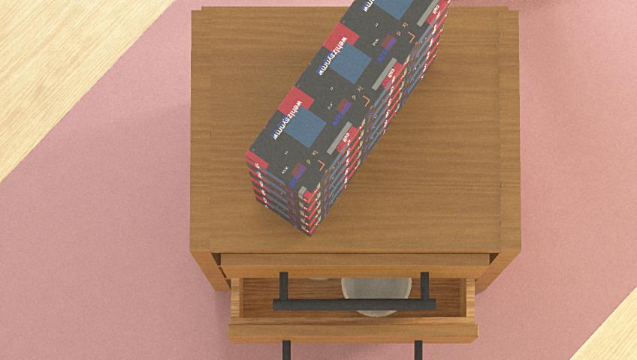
Prompt: Give me the range from the camera to the box at (342, 106).
Response: approximately 5.7 ft

Prompt: Compute the depth of the surface at (282, 90) in camera coordinates.
Response: approximately 6.8 ft

Prompt: Which one is less deep in the scene, the surface at (227, 283) or the surface at (249, 73)?
Response: the surface at (249, 73)

Prompt: Estimate depth: the surface at (122, 11).
Response: approximately 10.9 ft

Prompt: At what distance from the camera does the surface at (512, 65) appear?
Response: approximately 6.8 ft

Prompt: Determine whether the surface at (173, 281) is located at a distance greater than 20 ft from the camera.
Response: no

